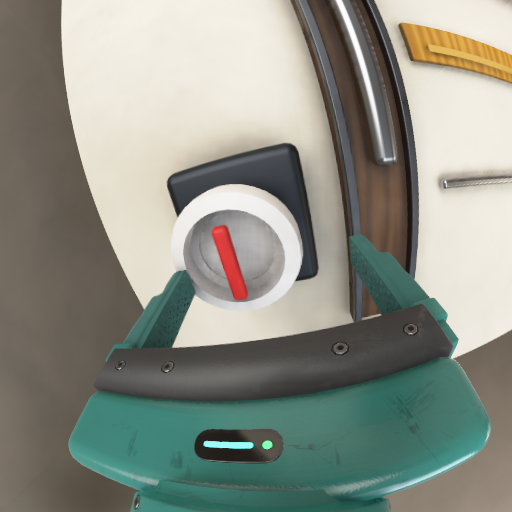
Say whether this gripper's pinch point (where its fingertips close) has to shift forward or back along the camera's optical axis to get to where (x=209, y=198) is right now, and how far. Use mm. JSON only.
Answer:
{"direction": "back", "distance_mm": 18}

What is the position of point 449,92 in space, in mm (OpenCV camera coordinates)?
(226, -191, 154)

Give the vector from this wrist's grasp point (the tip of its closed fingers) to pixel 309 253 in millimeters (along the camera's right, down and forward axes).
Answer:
(41, -9, 53)

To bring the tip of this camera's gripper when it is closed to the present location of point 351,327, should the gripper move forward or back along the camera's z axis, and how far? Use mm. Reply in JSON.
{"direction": "back", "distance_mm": 93}

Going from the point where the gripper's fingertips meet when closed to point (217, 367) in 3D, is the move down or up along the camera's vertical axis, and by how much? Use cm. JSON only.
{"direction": "down", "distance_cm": 2.4}

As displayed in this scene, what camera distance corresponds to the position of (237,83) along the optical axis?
18.6 centimetres

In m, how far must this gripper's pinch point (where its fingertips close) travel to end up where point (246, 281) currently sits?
0.032

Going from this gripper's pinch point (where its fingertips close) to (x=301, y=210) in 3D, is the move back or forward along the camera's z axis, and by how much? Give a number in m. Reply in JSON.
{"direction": "forward", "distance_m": 0.036}

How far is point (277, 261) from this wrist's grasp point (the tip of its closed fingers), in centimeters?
1.7

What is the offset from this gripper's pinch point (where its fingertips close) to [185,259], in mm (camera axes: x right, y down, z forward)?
(-56, -5, 3)

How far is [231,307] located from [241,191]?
0.085 metres

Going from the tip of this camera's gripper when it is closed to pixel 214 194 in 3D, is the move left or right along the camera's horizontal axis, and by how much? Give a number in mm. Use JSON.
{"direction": "left", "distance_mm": 32}

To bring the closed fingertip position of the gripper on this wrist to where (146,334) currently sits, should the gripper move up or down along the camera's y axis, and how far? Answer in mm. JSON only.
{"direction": "down", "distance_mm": 31}

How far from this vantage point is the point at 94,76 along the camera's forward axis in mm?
177

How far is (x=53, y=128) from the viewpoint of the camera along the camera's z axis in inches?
26.84

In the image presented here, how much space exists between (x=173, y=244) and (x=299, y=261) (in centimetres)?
8.5

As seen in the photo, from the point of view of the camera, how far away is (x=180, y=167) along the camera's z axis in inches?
9.02

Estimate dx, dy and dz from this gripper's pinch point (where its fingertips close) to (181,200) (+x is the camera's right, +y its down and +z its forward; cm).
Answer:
(-7.3, -5.5, 4.0)

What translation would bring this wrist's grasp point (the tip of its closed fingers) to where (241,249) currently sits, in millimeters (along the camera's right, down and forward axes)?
(-18, -12, 16)
